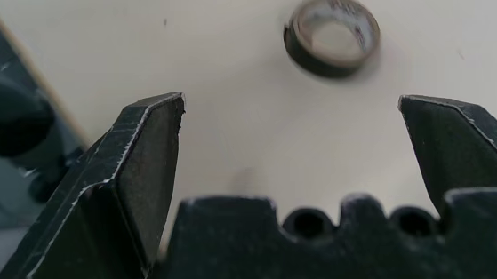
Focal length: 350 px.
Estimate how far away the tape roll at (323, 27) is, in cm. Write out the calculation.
True size ≈ 5.1 cm
Edges: (299, 6), (363, 63)
Size in the image = sqrt((363 - 299)^2 + (63 - 6)^2) = 86 px
Distance from the camera = focal length * true size / size in the image = 350 * 5.1 / 86 = 20.8 cm
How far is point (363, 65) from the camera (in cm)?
21.3
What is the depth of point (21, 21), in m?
0.182
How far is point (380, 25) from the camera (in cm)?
23.4
